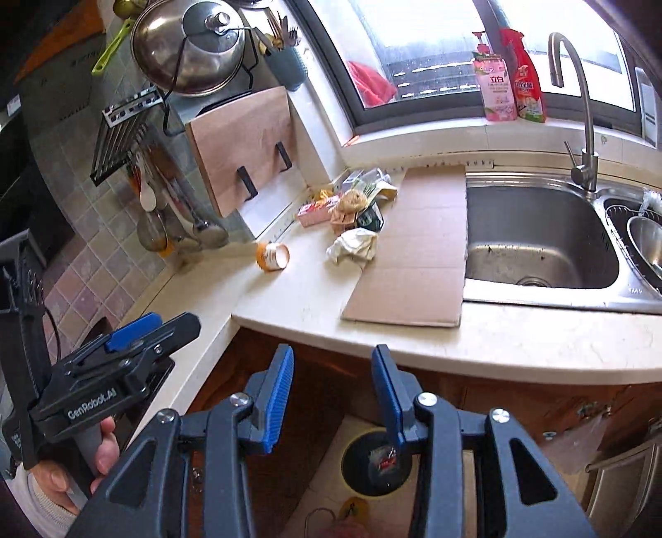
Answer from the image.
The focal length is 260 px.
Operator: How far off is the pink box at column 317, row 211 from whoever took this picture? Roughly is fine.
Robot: ~23 inches
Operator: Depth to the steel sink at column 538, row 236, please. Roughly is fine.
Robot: ~19 inches
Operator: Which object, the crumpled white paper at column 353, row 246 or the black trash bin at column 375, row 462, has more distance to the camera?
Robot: the black trash bin
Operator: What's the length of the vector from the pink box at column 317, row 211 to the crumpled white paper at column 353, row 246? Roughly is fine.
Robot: ~9 inches
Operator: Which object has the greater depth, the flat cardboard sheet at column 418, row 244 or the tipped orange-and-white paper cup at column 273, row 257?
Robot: the tipped orange-and-white paper cup
